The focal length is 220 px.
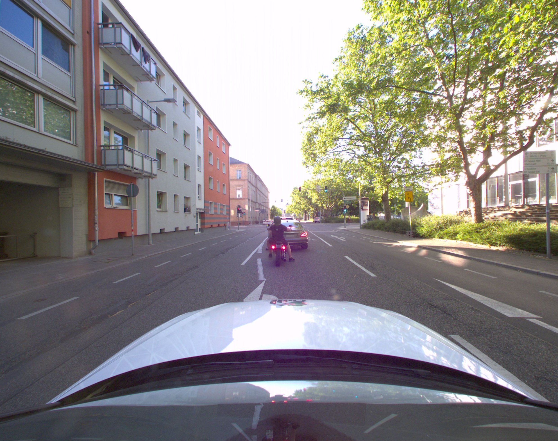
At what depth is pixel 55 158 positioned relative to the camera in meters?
7.51

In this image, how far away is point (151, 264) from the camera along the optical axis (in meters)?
8.14

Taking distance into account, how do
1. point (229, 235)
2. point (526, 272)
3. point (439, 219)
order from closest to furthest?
point (526, 272) < point (439, 219) < point (229, 235)

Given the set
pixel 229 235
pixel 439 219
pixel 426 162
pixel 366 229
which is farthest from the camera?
pixel 366 229

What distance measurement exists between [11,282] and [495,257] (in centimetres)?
1471

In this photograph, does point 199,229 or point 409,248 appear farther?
point 199,229

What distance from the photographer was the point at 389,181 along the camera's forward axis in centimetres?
2039

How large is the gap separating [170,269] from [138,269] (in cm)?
106

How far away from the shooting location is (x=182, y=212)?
58.7 ft

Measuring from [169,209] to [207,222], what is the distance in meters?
7.14

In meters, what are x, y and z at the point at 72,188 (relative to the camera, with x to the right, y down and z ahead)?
(-8.38, -1.29, 9.09)

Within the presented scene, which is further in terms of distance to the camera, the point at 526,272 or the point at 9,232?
the point at 9,232

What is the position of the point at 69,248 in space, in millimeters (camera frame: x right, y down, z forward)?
(-8520, 1140, 9151)

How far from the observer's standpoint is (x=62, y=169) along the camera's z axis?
8660mm

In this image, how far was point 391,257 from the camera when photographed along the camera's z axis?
8314mm

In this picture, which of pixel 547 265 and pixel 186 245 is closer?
pixel 547 265

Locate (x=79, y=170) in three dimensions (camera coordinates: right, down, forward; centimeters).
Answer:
(-819, -202, 920)

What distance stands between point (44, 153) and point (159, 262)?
4.85m

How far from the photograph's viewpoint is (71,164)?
815 cm

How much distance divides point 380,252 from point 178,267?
7.98m

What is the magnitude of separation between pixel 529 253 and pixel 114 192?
1796 centimetres

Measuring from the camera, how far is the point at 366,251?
9725 millimetres

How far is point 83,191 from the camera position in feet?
31.2
